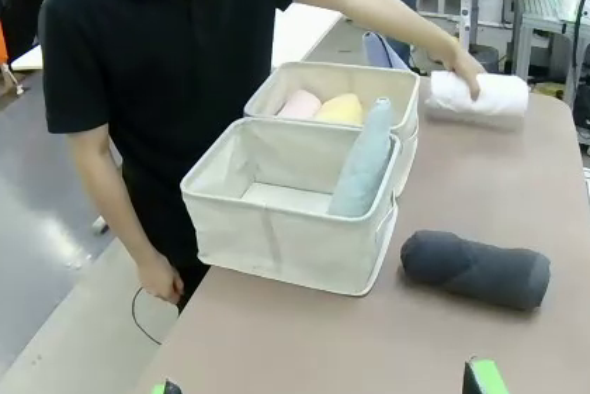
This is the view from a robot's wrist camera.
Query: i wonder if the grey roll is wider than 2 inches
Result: Yes
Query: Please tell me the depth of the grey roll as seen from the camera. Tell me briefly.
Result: 25 inches.
